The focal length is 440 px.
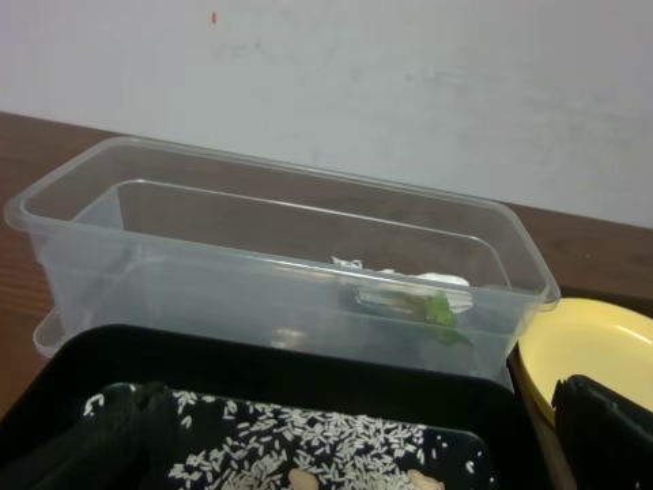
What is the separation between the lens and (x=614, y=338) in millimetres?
369

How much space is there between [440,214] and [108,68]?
463mm

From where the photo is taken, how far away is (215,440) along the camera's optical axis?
0.254 meters

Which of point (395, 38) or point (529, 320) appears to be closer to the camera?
point (529, 320)

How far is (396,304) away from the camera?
24.9 centimetres

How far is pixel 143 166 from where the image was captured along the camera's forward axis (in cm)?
34.7

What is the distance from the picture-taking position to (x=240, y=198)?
35.9cm

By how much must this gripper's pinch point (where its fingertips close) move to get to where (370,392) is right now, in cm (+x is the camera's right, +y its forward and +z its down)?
(2.1, 17.5, 5.7)

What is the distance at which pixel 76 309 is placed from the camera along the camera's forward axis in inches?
10.94

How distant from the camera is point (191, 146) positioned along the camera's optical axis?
0.607m

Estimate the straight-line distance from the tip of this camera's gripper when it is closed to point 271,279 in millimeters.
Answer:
157

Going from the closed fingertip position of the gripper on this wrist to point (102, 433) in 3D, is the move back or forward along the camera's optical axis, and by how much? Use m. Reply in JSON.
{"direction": "back", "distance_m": 0.019}

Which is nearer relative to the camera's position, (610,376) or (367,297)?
(367,297)

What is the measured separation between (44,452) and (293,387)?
0.697ft

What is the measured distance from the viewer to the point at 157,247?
241mm

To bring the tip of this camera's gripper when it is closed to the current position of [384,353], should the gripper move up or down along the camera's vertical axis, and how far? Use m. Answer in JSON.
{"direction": "down", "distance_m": 0.033}

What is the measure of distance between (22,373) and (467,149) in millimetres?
510

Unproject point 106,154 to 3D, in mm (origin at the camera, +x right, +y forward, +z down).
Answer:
(-155, 325, -64)

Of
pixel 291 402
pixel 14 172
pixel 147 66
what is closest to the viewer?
pixel 291 402

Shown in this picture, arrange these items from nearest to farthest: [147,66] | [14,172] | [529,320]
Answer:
[529,320]
[14,172]
[147,66]

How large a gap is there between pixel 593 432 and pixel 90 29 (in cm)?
64.2

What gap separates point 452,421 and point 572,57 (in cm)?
45.4

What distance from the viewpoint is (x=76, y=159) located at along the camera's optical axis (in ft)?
0.993

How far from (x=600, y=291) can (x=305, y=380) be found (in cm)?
33.5

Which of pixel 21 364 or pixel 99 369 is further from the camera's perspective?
pixel 21 364

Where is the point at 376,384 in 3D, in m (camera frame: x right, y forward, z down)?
(0.031, 0.266, 0.085)

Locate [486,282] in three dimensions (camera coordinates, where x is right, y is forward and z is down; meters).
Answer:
(0.126, 0.339, 0.029)
